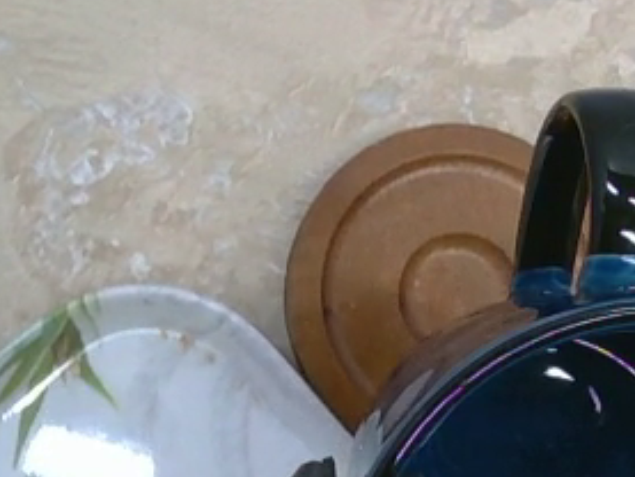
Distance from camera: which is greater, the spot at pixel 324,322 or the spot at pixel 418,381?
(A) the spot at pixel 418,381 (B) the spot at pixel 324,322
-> (B)
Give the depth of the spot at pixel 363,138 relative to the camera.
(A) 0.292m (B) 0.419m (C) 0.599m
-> (A)
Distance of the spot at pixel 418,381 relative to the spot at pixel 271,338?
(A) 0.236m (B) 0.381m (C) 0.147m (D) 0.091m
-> (C)
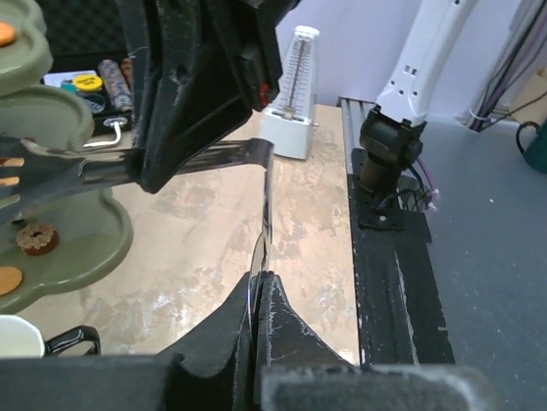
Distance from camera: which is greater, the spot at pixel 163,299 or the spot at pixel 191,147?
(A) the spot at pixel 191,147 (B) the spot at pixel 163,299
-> (B)
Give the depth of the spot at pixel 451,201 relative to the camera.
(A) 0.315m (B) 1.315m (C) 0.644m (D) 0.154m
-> (C)
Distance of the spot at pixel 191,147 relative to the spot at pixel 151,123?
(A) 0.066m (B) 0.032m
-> (B)
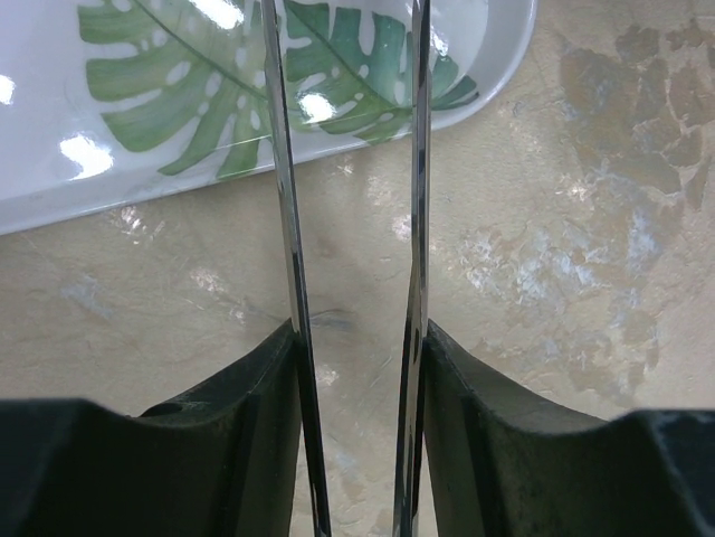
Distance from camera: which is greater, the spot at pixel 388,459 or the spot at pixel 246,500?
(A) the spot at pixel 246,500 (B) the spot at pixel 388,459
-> (B)
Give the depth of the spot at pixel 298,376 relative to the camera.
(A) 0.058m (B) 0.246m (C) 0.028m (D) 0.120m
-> (D)
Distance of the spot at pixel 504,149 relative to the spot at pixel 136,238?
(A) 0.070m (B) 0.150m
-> (B)
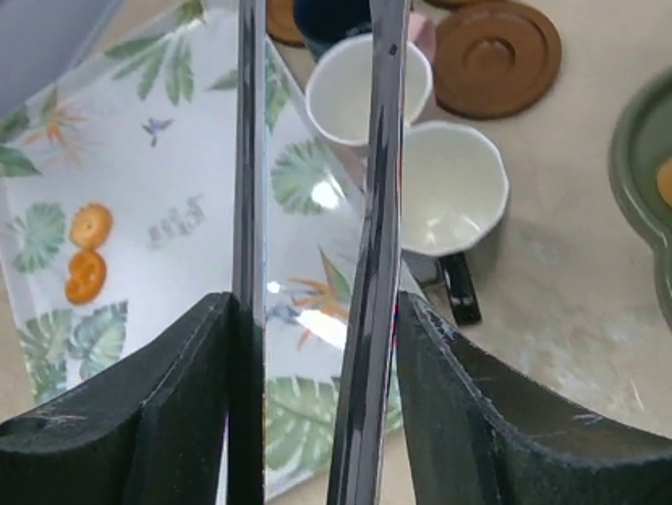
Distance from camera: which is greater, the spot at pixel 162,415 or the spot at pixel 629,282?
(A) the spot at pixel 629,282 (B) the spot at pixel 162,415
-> (A)
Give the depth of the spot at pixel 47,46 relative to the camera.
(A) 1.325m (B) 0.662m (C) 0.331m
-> (B)
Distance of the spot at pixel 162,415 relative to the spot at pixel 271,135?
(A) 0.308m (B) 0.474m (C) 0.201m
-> (B)
